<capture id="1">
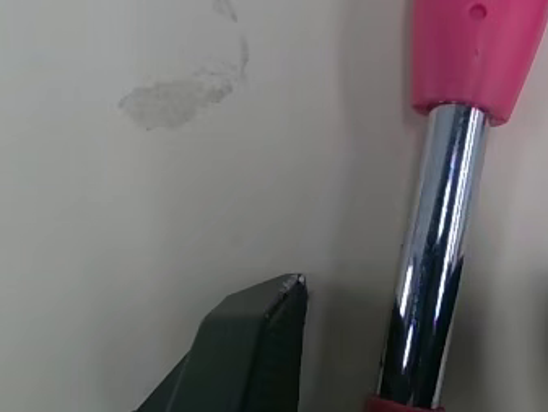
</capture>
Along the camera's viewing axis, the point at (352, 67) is 10 centimetres out.
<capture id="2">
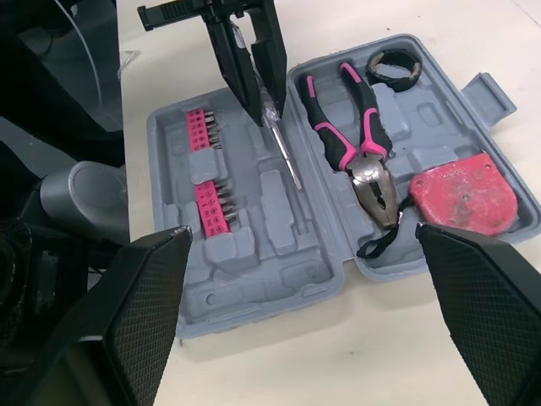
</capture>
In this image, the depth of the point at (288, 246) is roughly 23 centimetres.
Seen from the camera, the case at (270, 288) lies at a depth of 22 centimetres.
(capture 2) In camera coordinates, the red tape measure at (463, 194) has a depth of 21 centimetres.
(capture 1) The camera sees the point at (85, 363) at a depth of 10 centimetres.
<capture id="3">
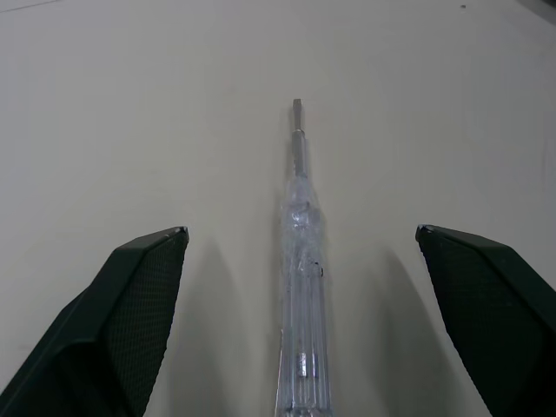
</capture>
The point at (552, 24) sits 18 centimetres from the camera.
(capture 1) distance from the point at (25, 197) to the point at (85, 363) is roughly 3 centimetres
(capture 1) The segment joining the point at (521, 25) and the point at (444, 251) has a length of 4 centimetres.
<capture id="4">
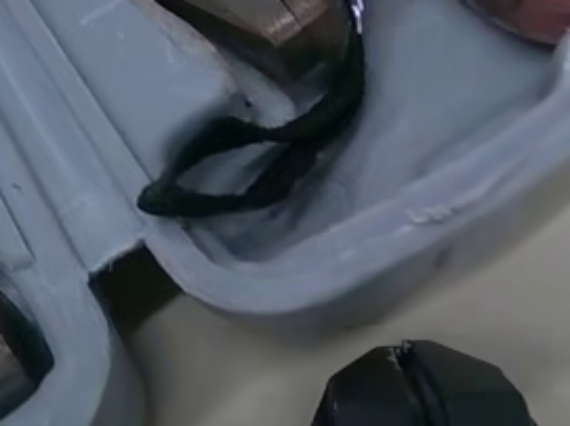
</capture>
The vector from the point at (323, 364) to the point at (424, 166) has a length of 3 centimetres.
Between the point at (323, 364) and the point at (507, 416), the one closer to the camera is the point at (507, 416).
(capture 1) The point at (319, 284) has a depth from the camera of 10 centimetres.
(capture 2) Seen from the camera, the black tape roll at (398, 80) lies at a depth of 27 centimetres.
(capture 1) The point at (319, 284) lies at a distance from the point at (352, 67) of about 4 centimetres.
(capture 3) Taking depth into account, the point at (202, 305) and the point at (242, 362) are 2 centimetres apart.
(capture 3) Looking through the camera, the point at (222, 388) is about 10 centimetres away.
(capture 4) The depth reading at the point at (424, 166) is 11 centimetres.
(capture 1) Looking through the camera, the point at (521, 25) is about 9 centimetres away.
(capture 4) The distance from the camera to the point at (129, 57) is 12 centimetres.
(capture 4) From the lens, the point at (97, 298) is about 10 centimetres away.
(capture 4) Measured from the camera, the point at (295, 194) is 11 centimetres away.
